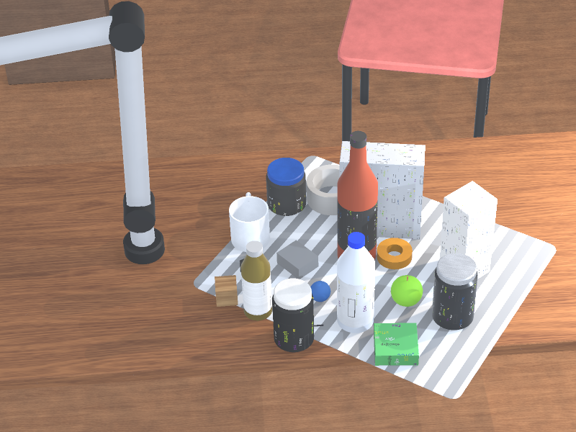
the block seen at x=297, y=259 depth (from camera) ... 260 cm.
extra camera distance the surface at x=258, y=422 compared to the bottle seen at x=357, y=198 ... 90 cm.
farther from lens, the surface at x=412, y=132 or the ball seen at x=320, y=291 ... The surface at x=412, y=132.
